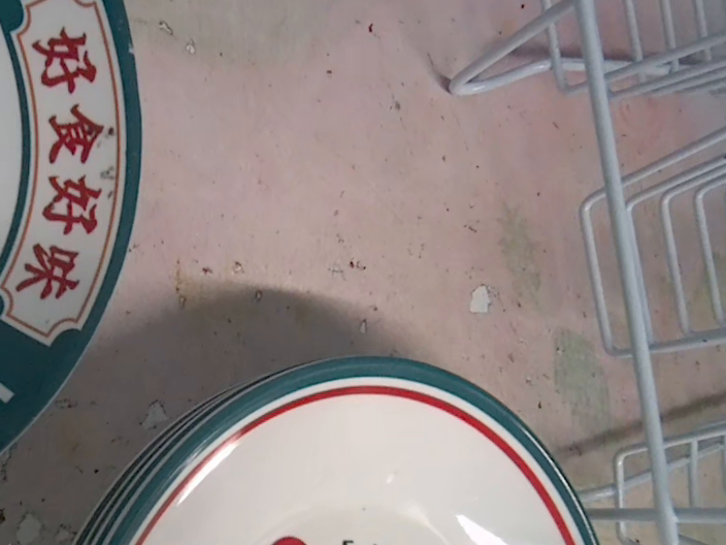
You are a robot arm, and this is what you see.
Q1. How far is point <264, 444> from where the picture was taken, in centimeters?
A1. 17.1 cm

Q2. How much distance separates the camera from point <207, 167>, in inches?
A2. 8.9 in

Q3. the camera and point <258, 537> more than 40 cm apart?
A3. Nope

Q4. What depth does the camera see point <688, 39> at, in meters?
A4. 0.428 m

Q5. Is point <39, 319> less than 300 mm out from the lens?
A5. Yep

